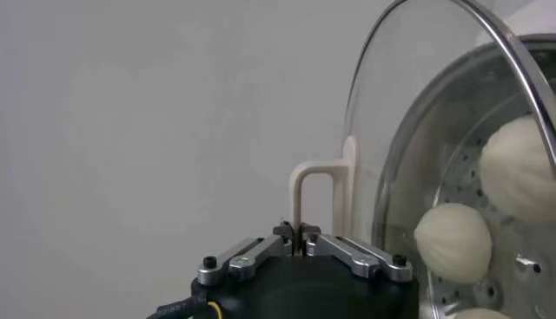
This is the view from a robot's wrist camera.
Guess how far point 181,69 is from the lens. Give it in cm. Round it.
around 49 cm
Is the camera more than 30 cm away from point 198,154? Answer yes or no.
yes
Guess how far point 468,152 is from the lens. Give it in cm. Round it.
around 29 cm
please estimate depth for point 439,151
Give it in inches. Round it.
around 12 in
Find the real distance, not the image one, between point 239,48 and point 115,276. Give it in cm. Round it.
around 46 cm
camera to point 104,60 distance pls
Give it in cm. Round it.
around 49 cm
